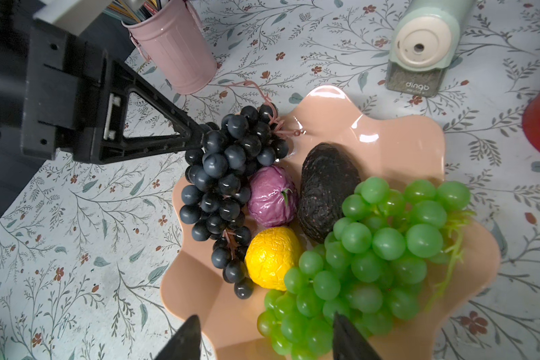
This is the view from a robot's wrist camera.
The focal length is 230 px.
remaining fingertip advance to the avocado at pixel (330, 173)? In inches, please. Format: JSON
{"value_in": 4.9}
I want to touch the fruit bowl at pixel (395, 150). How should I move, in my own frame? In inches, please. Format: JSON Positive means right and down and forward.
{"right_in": 4.6, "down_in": -1.3, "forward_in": 5.3}
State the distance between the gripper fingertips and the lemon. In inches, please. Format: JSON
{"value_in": 3.8}
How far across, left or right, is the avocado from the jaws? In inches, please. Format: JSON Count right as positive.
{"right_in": 2.2}
